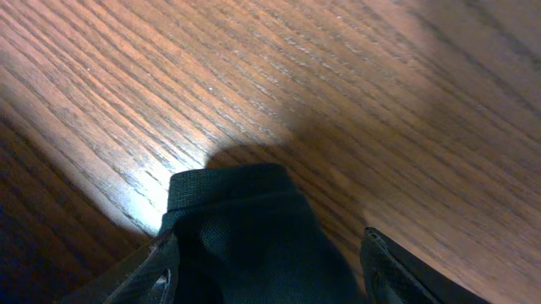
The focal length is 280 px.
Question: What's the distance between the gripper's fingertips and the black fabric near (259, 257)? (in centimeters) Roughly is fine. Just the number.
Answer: 1

